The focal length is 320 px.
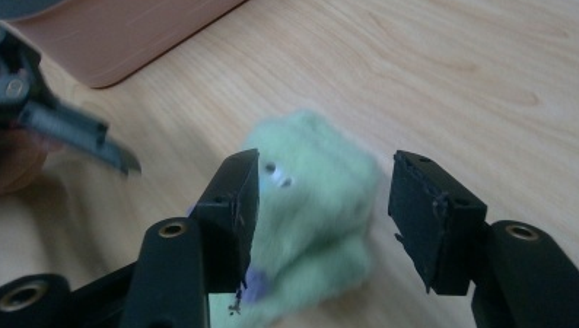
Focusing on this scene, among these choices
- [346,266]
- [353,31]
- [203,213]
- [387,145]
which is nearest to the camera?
[203,213]

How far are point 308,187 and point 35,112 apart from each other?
11.2 centimetres

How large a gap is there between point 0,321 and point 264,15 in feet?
0.92

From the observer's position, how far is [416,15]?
24.7 centimetres

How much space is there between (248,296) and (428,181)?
0.09 m

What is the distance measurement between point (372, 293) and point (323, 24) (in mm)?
210

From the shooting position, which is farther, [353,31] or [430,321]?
[353,31]

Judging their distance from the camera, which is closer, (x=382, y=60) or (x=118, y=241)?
(x=118, y=241)

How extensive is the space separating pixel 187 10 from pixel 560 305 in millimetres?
292

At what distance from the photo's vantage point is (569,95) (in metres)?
0.19

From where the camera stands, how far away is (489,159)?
17.6 cm

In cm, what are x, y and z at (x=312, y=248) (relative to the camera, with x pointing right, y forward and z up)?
(1.0, 13.5, -3.6)

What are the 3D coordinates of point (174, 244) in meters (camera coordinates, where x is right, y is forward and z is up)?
(-0.023, 0.065, -0.016)

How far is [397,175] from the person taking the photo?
0.322ft

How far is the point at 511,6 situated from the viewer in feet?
0.77

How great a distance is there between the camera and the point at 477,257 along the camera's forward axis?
0.234ft

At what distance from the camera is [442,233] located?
0.07m

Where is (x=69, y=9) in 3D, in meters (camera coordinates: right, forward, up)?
(-0.146, 0.209, 0.102)

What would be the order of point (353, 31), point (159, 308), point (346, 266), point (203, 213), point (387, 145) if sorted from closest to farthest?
point (159, 308)
point (203, 213)
point (346, 266)
point (387, 145)
point (353, 31)

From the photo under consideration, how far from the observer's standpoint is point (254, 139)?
0.15 meters

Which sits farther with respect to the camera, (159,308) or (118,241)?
(118,241)

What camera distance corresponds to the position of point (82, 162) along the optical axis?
23.2 centimetres

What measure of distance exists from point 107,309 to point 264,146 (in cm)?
9.2
